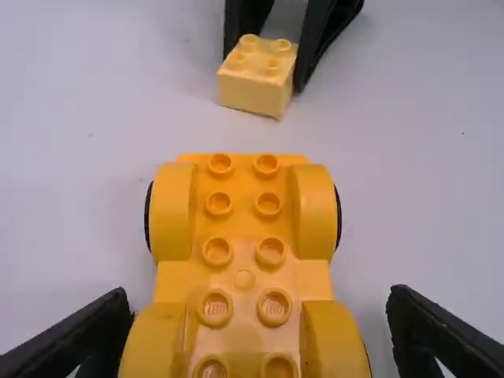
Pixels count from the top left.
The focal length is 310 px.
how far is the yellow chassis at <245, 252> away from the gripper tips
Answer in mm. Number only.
17
